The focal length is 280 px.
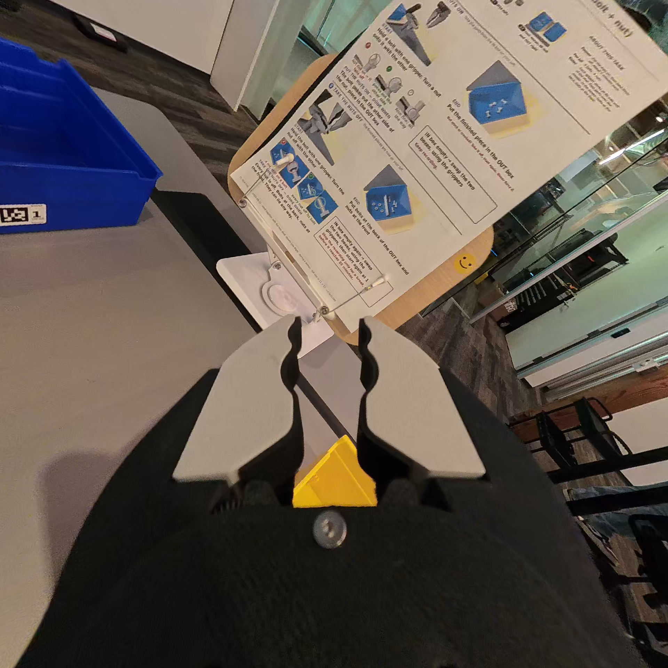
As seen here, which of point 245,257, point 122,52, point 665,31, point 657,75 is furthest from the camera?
point 665,31

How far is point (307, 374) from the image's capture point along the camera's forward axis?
48.7 cm

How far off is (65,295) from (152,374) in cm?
13.0

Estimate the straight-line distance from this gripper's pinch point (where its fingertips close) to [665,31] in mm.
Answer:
4692

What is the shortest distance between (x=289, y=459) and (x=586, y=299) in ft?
16.542

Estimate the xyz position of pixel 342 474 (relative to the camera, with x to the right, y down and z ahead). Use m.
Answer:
(0.010, 0.172, 0.342)

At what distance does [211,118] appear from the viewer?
2.382m

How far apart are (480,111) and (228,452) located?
1.364 feet

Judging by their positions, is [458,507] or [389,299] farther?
[389,299]

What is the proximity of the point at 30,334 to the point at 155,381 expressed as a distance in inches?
4.77

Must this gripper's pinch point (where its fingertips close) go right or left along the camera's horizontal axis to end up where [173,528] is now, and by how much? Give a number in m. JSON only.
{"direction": "left", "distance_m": 0.029}

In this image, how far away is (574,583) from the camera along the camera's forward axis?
47 mm

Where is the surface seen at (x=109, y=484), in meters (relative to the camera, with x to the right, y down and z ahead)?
(-0.049, 0.033, 0.061)

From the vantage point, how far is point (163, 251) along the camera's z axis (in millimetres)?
440

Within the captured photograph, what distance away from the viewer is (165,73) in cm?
231.5

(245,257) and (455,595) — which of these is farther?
(245,257)

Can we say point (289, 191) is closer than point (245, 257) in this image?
Yes

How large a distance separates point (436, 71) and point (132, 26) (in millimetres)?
3140

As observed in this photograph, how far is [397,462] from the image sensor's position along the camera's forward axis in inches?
2.64

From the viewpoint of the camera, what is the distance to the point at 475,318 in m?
3.708

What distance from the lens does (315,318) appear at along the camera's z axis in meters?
0.522

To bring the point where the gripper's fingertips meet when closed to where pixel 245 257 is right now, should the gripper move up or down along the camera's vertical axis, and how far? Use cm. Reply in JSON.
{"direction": "up", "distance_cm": 14.2}

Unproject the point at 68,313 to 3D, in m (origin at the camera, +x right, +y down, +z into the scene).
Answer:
(-0.298, -0.023, 0.315)

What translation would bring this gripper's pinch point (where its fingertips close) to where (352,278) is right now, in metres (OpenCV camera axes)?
(0.027, -0.068, 0.230)

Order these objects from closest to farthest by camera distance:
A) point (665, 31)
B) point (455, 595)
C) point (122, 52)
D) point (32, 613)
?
point (455, 595), point (32, 613), point (122, 52), point (665, 31)

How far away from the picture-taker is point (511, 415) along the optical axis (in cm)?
282.5

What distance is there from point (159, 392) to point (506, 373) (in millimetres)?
3957
